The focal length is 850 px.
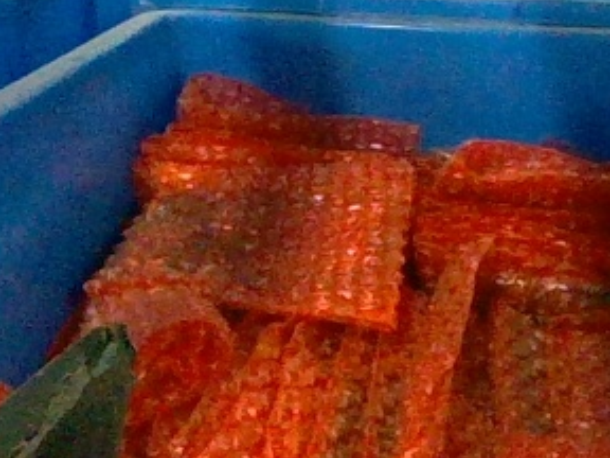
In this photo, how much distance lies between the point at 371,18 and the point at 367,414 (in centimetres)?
26.5

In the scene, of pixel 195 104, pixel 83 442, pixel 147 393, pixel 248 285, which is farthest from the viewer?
pixel 195 104

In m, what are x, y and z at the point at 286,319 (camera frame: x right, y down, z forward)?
(-0.007, 0.036, 0.349)

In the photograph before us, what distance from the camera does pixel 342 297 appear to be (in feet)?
1.155

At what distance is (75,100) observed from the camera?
0.402 m

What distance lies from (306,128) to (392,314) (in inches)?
6.04

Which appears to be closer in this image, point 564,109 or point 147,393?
point 147,393

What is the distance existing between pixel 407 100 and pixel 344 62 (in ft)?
0.142

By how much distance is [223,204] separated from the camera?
419 mm

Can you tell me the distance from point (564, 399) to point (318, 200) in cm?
14.7

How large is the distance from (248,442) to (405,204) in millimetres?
154

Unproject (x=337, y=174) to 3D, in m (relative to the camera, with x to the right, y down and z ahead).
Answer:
(0.017, -0.027, 0.424)

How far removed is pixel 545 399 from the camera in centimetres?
33.0

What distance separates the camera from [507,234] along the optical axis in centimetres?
38.9

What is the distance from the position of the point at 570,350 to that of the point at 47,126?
248mm

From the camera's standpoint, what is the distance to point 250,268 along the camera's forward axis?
37.6 centimetres

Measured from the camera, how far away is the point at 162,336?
12.26 inches

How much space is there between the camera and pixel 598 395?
0.340m

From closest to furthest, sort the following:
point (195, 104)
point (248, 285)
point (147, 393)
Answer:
point (147, 393) → point (248, 285) → point (195, 104)

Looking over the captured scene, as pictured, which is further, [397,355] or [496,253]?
[496,253]

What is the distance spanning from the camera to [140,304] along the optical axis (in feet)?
1.120

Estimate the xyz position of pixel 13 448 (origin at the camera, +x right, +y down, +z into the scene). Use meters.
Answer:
(-0.026, 0.019, 0.081)

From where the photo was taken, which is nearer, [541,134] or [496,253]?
[496,253]
